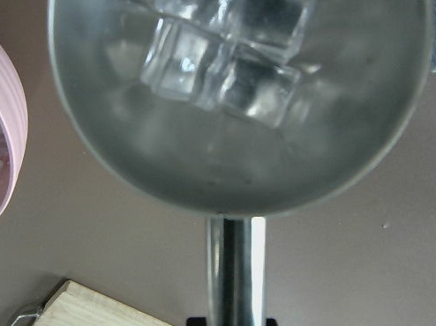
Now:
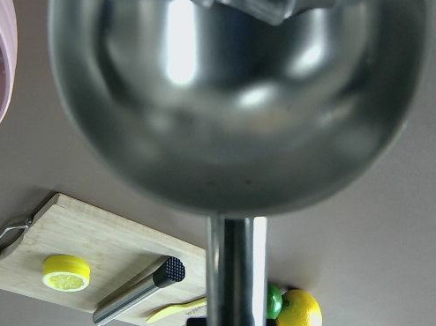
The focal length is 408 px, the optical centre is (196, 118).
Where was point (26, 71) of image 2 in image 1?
[41, 161]
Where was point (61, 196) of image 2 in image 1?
[71, 284]
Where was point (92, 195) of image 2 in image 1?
[101, 283]
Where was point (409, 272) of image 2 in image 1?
out of view
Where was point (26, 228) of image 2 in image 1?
[37, 317]
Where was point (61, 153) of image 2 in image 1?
[71, 239]
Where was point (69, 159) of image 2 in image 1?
[79, 245]
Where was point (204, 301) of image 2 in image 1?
out of view
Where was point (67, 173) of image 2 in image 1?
[77, 259]
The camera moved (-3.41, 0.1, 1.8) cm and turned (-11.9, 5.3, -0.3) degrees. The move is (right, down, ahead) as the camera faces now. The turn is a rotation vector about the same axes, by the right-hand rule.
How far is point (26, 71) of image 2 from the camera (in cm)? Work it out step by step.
In image 1: (41, 161)
Lens distortion: small
Corrected for the turn = (41, 161) rotated by (11.9, -5.3, 0.3) degrees = (-4, 75)
Parallax in x = -4 - 26 = -30 px
Pixels from centre = -4 - 196 = -200 px
Depth = (focal length * move right - pixels from centre * move ahead) / parallax = (408 * (-3.41) - (-200) * 1.8) / (-30) = (-1391.28 - (-360)) / (-30) = -1031.28 / (-30) = 34.4 cm
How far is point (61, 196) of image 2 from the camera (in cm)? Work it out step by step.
In image 1: (71, 284)
Lens distortion: small
Corrected for the turn = (71, 284) rotated by (11.9, -5.3, 0.3) degrees = (37, 195)
Parallax in x = 37 - 61 = -24 px
Pixels from centre = 37 - 196 = -159 px
Depth = (focal length * move right - pixels from centre * move ahead) / parallax = (408 * (-3.41) - (-159) * 1.8) / (-24) = (-1391.28 - (-286.2)) / (-24) = -1105.08 / (-24) = 46.0 cm
